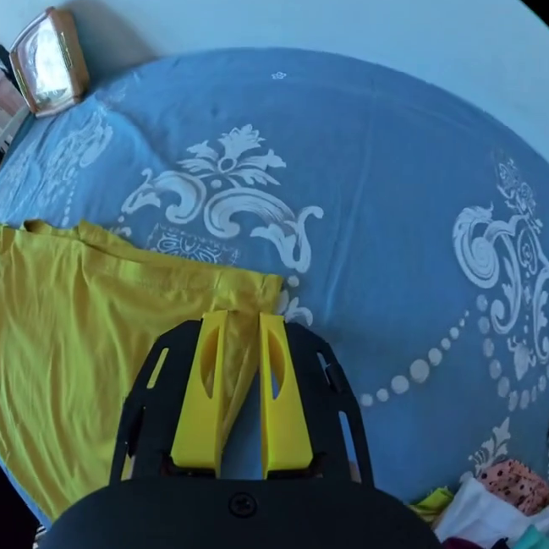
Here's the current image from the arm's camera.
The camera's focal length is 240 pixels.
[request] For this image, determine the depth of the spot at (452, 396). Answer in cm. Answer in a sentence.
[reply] The distance from the camera to the spot at (452, 396) is 21.0 cm.
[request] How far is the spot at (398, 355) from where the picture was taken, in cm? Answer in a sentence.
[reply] Measured from the camera, the spot at (398, 355) is 23.5 cm away.
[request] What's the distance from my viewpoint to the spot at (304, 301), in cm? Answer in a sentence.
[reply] The spot at (304, 301) has a depth from the camera of 26.6 cm.
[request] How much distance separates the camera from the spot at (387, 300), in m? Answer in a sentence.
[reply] The spot at (387, 300) has a depth from the camera of 0.257 m.
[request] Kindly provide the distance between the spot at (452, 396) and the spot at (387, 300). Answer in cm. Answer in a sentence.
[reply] Taking depth into account, the spot at (452, 396) and the spot at (387, 300) are 14.0 cm apart.
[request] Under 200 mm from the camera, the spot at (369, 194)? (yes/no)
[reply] no
